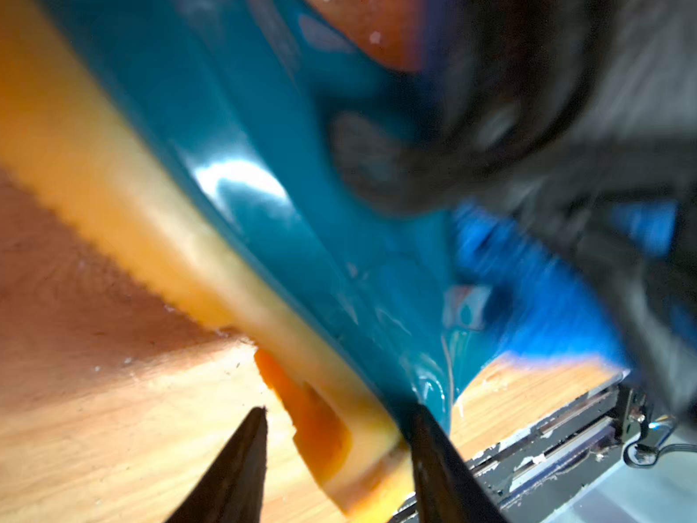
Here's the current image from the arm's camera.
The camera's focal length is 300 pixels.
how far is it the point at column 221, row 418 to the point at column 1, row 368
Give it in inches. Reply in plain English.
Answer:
The straight-line distance between the point at column 221, row 418 and the point at column 1, row 368 is 3.0 inches.
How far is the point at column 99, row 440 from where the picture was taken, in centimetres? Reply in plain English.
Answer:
The point at column 99, row 440 has a depth from the camera of 11.1 centimetres.
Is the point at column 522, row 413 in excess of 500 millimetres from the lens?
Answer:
No.
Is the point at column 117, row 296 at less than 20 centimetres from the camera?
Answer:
Yes.
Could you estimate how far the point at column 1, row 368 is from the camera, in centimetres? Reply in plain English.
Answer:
Seen from the camera, the point at column 1, row 368 lies at a depth of 9.3 centimetres.
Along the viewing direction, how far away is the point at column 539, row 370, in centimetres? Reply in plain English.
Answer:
Relative to the camera, the point at column 539, row 370 sits at a depth of 23.2 centimetres.
